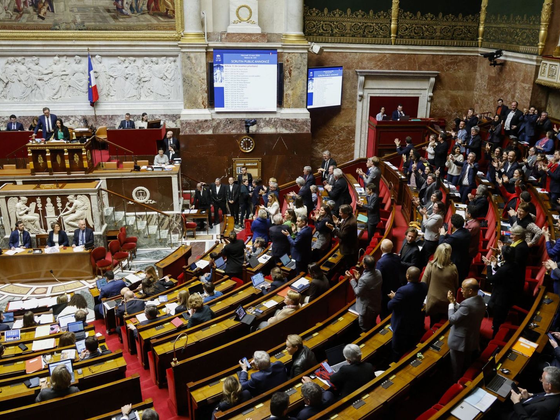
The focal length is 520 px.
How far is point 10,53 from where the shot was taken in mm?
14982

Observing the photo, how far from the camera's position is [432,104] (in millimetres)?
16669

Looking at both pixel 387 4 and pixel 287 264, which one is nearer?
pixel 287 264

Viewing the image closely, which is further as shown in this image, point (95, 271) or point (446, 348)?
point (95, 271)

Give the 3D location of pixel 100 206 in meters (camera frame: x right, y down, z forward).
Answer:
(-4.16, -0.08, 12.38)

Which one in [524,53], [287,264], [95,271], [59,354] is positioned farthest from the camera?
[524,53]

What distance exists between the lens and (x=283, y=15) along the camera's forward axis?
15033 mm

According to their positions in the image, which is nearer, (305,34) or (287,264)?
(287,264)

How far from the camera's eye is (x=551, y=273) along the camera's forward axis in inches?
225

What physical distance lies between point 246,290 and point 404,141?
9.33 metres

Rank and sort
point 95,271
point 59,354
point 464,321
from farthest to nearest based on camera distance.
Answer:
1. point 95,271
2. point 59,354
3. point 464,321

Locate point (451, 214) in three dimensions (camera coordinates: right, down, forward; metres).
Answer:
(2.80, 0.08, 8.45)

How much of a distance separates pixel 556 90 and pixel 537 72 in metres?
0.64

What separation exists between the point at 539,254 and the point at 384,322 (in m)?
2.66

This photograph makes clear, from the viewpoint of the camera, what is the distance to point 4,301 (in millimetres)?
10315

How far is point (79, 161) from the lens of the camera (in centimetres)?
1298

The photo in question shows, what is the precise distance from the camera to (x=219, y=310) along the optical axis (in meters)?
7.55

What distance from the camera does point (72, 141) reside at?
13.1m

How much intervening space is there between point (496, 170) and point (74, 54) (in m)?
11.8

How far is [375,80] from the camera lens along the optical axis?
16265mm

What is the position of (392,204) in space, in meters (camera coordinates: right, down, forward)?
(2.17, -0.11, 10.07)

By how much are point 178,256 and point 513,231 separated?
6.53 meters

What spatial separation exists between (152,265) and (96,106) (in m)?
7.56
